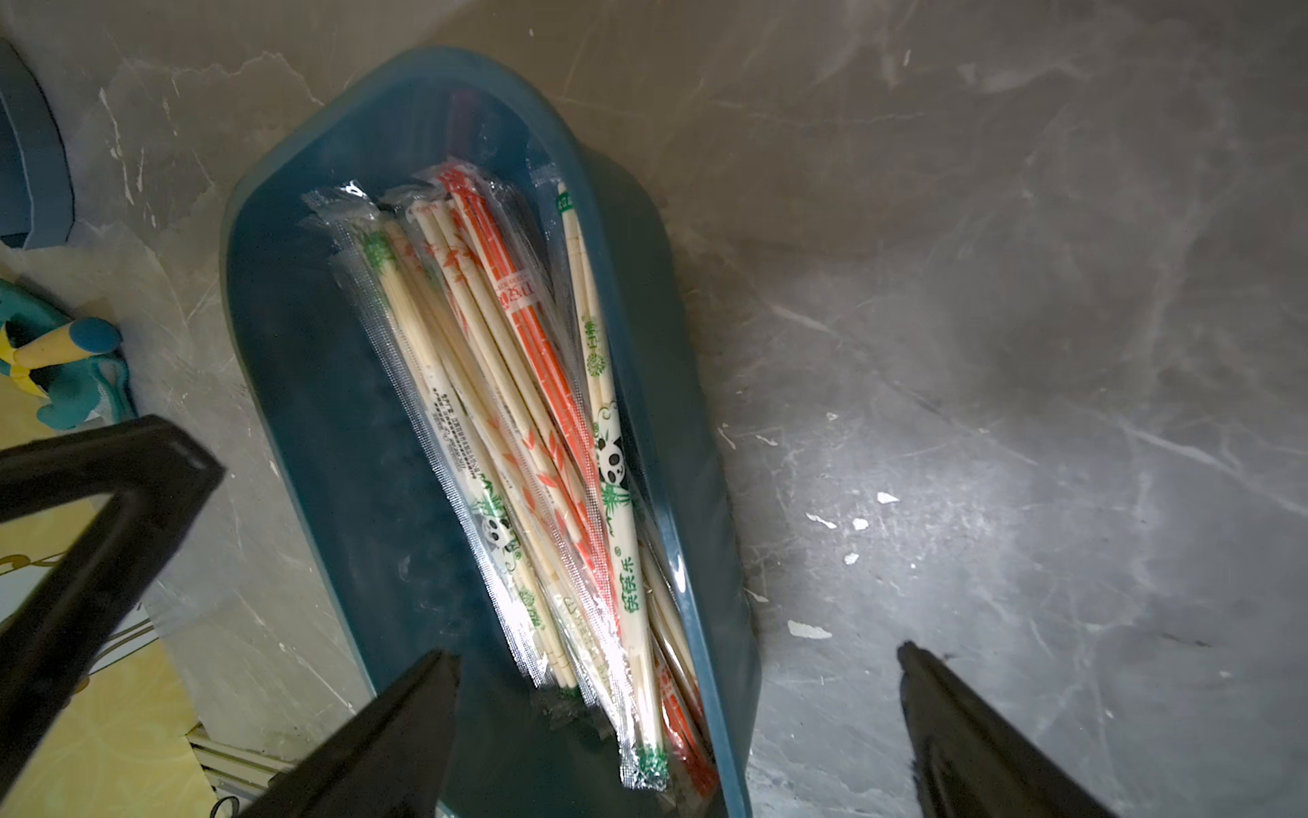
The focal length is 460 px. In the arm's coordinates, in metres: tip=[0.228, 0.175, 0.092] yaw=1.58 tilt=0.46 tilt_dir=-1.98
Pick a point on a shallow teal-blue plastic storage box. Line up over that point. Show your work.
Shallow teal-blue plastic storage box: at (392, 569)
Spot straight below the gripper: (700, 605)
Error right in the image ≈ -0.145 m
Error up in the image ≈ -0.041 m (measured parallel to the ground, though from here the point appears above the landing spot)
Image right, in the arm's axes = (cos(yaw), sin(yaw)) = (cos(1.58), sin(1.58)) = (-0.009, 1.000)
Image up, in the arm's axes = (-sin(yaw), cos(yaw)) = (-1.000, -0.009)
Move = error right * image right + error up * image up = -0.145 * (-0.009, 1.000) + (-0.041) * (-1.000, -0.009) = (0.042, -0.145) m
Target = tip + move = (0.228, 0.175) + (0.042, -0.145) = (0.270, 0.030) m
Distance to move = sqrt(0.042^2 + (-0.145)^2) = 0.151 m
Lined up before the move (within 0.02 m)? 0.151 >= 0.02, so no
